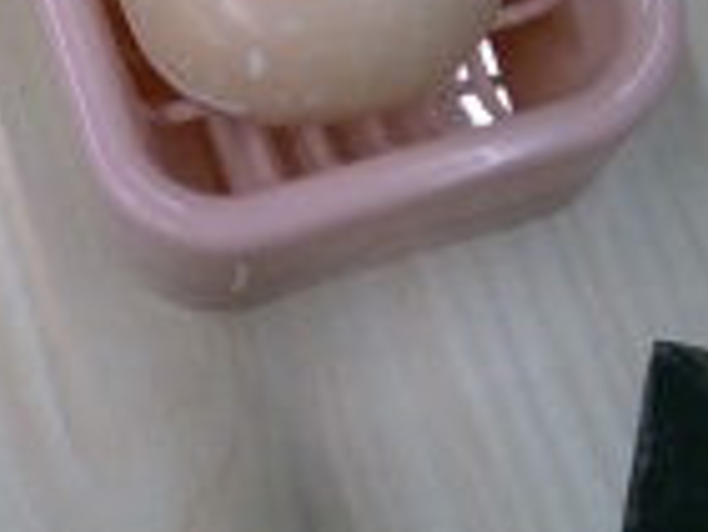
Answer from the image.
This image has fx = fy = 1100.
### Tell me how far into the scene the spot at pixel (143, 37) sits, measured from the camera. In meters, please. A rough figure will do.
Maybe 0.15 meters.

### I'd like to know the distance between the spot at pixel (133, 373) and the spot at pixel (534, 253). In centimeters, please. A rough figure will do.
They're about 7 centimeters apart.

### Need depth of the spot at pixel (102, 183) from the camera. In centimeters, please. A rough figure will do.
14 centimeters or so.

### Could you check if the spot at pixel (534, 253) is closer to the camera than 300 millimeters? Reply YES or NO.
YES.

